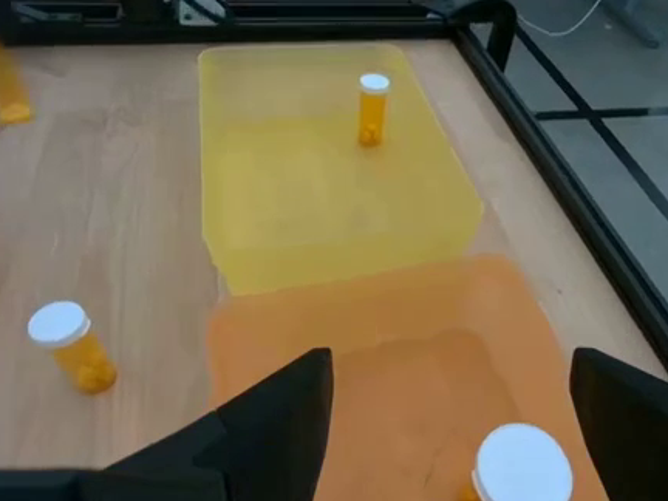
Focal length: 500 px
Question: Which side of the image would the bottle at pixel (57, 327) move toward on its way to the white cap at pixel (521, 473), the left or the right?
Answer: right

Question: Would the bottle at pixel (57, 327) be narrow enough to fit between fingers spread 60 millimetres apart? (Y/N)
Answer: Y.

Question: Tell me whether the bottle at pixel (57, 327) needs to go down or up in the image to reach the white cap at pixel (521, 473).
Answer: down

